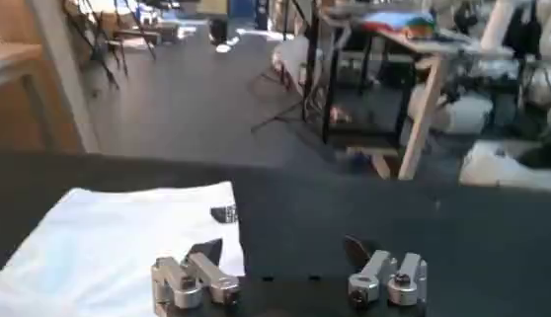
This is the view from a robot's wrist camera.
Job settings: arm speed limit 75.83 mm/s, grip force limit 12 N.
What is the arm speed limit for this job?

75.83 mm/s

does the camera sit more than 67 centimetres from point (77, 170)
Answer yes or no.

no

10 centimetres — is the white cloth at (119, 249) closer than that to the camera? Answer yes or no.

no

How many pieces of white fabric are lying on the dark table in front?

Just one

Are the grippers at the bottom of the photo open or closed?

They look open

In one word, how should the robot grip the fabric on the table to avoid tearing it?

Gently

